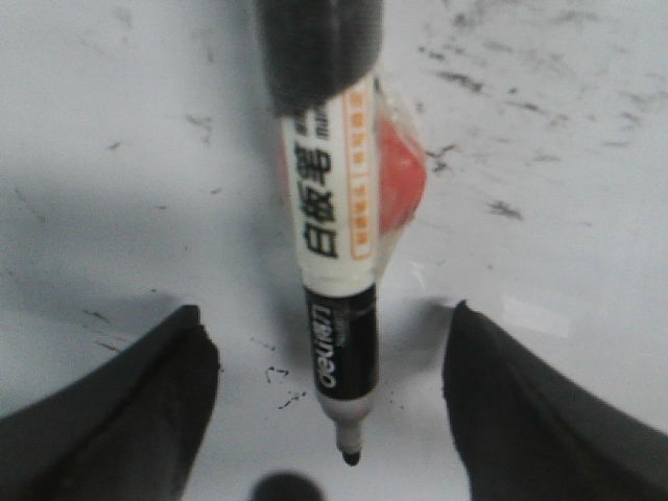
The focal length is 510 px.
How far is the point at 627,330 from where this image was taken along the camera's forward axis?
0.13 meters

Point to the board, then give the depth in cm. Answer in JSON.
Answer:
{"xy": [126, 157], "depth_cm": 11.6}

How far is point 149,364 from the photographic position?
93 millimetres

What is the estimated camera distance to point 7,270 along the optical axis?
0.455ft

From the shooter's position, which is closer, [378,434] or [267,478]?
[378,434]

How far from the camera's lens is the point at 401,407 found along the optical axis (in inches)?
6.00

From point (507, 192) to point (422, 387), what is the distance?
6.5 cm

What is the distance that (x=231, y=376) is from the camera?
0.15 m

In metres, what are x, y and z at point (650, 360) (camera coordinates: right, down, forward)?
(0.080, 0.034, 0.131)

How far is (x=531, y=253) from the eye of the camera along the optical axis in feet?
0.39

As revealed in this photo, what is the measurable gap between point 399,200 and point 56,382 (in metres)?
0.13

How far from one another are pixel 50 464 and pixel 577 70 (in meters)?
0.10

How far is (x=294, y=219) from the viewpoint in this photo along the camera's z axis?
0.298 feet

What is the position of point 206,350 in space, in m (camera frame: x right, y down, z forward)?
(-0.030, 0.028, 0.118)

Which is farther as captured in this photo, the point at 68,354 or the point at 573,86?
the point at 68,354

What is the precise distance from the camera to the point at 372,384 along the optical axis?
110mm

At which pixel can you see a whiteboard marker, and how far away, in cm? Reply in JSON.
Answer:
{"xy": [332, 271], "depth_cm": 9.2}

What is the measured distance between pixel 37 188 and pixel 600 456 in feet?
0.41

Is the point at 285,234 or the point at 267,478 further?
the point at 267,478
